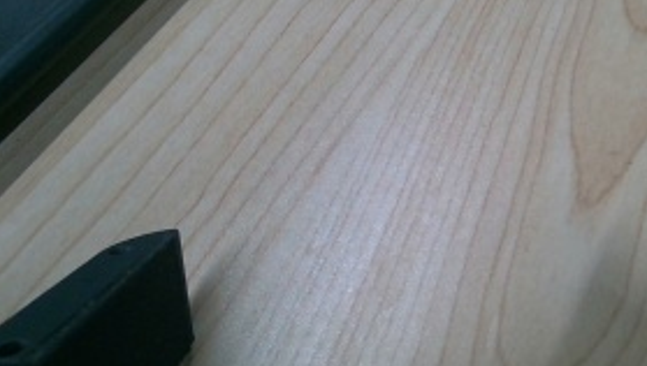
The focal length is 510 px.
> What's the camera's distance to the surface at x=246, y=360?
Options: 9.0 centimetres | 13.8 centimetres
13.8 centimetres
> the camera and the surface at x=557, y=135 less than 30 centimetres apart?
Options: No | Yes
Yes
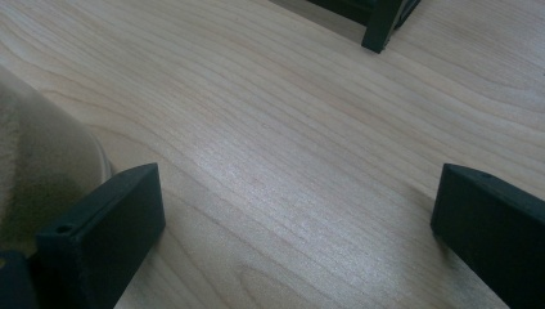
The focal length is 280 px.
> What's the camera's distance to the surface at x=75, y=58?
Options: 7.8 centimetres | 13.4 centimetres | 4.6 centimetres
13.4 centimetres
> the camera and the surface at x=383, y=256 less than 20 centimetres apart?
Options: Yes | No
Yes
